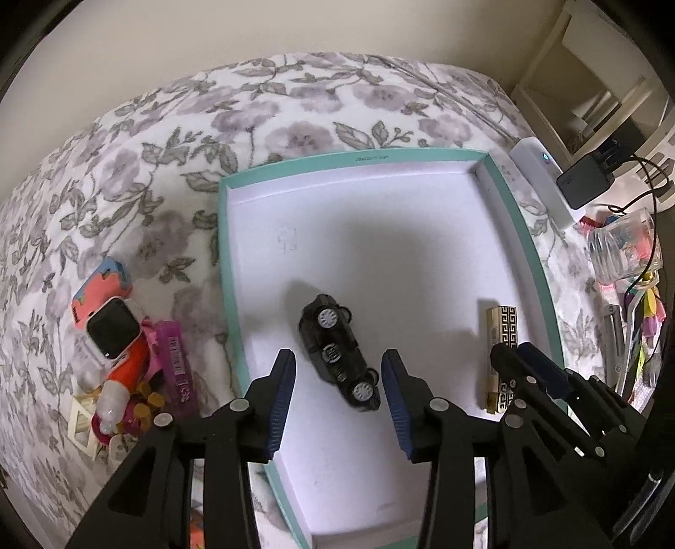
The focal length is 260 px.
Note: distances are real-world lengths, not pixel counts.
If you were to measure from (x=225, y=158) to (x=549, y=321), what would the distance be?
0.316m

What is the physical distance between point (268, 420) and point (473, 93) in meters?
0.442

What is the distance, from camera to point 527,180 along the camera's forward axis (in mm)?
223

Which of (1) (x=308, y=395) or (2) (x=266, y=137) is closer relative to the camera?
(1) (x=308, y=395)

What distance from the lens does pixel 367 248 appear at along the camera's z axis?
0.184 m

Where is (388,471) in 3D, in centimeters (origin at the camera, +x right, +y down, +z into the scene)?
(3.7, 12.8, 14.8)

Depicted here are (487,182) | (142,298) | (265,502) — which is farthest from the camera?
(487,182)

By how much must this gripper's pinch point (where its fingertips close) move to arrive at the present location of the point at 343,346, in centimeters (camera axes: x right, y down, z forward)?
(0.4, -0.5, 0.7)

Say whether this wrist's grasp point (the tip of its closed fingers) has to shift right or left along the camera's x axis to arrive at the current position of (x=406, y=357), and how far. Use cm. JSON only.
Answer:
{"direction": "right", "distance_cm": 4.8}

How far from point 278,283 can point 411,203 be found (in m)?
0.122

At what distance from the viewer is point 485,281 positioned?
0.185 metres

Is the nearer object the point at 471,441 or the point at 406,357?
the point at 471,441

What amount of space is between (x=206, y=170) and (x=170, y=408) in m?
0.197

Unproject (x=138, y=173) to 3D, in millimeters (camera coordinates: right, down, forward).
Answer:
(-208, -122, 192)

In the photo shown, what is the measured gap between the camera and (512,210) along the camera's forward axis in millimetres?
181

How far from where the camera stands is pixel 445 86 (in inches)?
10.01

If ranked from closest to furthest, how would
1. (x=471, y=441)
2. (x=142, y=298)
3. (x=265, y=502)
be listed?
(x=471, y=441) < (x=265, y=502) < (x=142, y=298)

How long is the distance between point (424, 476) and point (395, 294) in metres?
0.141

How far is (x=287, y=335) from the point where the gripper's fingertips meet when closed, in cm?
4.9

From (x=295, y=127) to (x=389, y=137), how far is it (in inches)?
3.61

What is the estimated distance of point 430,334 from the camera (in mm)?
173

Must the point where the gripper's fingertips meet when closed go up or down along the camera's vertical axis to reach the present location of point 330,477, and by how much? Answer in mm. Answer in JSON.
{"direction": "down", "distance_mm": 94}

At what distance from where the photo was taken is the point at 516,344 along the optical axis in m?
0.159

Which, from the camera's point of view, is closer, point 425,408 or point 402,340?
point 425,408

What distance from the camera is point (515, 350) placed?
15.1 centimetres

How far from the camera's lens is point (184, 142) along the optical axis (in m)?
0.202

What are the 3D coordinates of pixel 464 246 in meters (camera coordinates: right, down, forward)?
(0.105, -0.036, 0.191)
